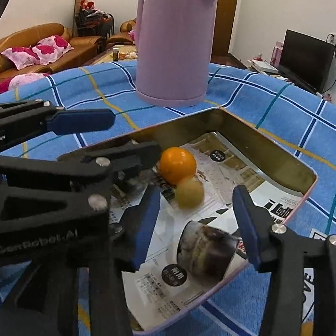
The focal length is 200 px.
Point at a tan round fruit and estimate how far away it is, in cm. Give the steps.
Pixel: (189, 192)
Opposite edges: (187, 177), (191, 209)
Size in pixels = √((191 − 187)² + (209 − 177)²) = 32 px
Real size ≈ 2.8 cm
Depth = focal length × real size / size in pixels = 200 × 2.8 / 32 = 17.5 cm
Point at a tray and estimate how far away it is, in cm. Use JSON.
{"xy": [274, 155], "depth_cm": 20.2}
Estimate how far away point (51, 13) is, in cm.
250.5
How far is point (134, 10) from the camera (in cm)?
333.0
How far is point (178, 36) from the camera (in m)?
0.27
